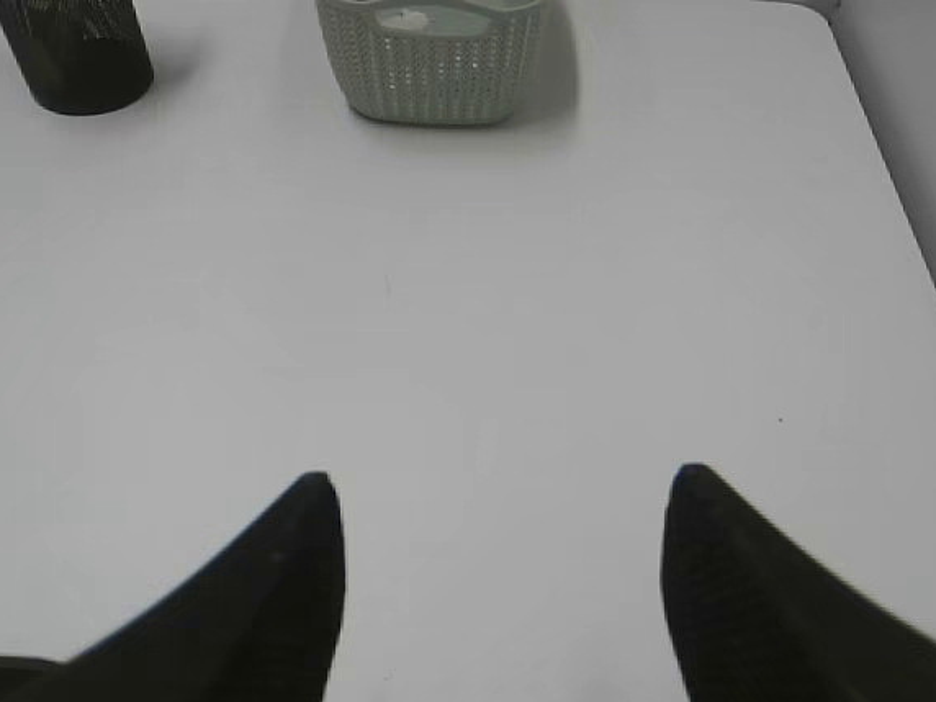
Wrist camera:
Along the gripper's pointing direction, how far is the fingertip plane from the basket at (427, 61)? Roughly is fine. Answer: 42 cm
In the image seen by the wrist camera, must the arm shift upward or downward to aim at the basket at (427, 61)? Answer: Up
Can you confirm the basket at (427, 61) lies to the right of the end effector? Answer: Nope
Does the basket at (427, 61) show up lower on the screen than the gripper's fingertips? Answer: Nope
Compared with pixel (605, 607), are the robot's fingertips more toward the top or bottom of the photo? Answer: Top
